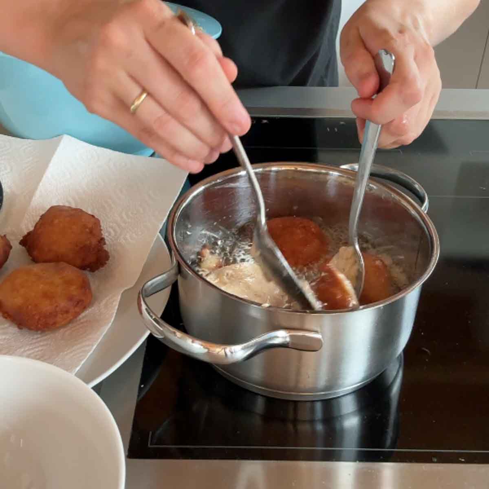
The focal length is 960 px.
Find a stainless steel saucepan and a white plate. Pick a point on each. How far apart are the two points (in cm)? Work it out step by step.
Stainless steel saucepan: at (284, 331), depth ≈ 59.7 cm
White plate: at (127, 322), depth ≈ 70.1 cm
Difference in the image plane ≈ 11.0 cm
Depth difference = 70.1 - 59.7 = 10.4 cm
Straight-line distance = √(difference in the image plane² + depth difference²) = √(11.0² + 10.4²) = 15.1 cm
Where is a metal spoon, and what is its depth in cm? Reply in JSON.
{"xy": [262, 234], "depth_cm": 71.2}
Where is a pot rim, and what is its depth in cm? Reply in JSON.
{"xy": [313, 169], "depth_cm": 74.0}
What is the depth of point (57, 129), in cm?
86.3
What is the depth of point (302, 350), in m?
0.608
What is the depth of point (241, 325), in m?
0.619
